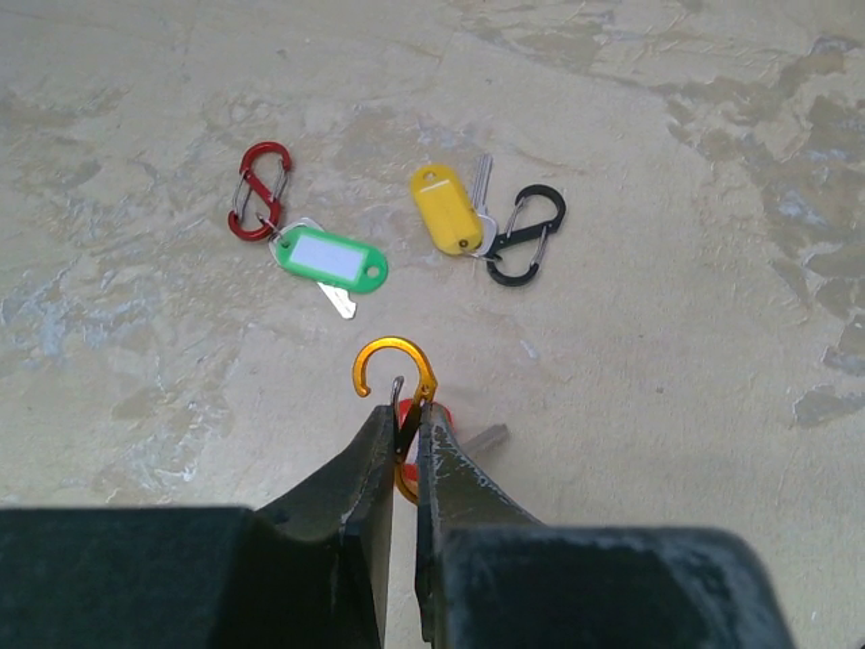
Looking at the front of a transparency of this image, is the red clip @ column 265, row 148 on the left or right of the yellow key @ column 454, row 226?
Left.
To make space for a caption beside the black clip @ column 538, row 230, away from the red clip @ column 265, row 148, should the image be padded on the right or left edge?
Right.
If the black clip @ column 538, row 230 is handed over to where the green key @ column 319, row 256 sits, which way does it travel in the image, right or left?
Left.
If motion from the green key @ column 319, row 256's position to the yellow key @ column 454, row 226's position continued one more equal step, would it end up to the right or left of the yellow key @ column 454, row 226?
Right.
